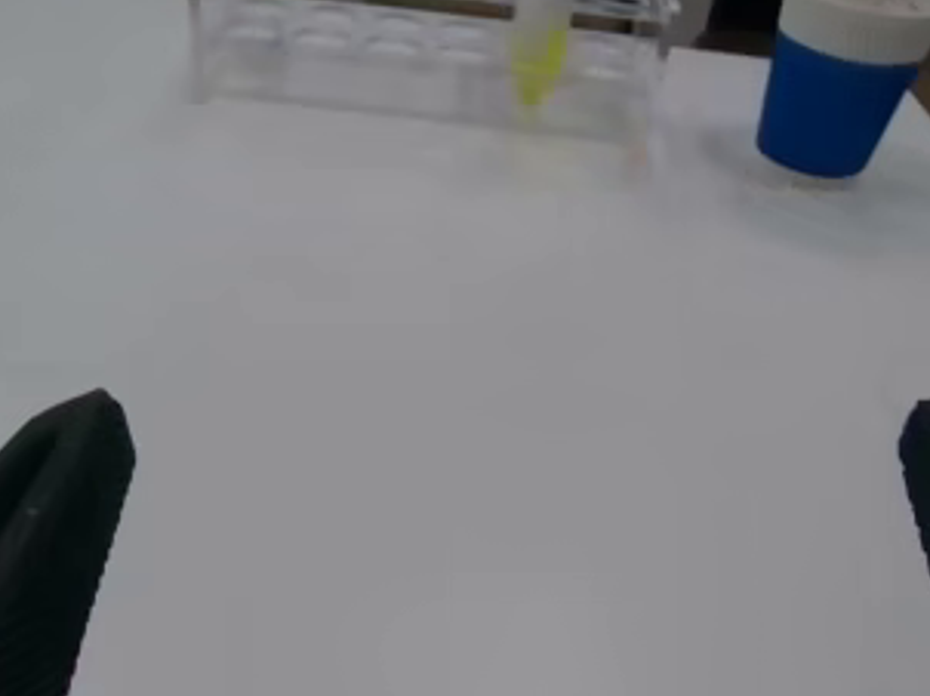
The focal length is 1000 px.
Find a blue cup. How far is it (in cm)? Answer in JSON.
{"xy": [863, 20], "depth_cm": 44.8}
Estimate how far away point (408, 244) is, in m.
0.432
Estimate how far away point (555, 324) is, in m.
0.400
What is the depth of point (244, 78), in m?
0.527
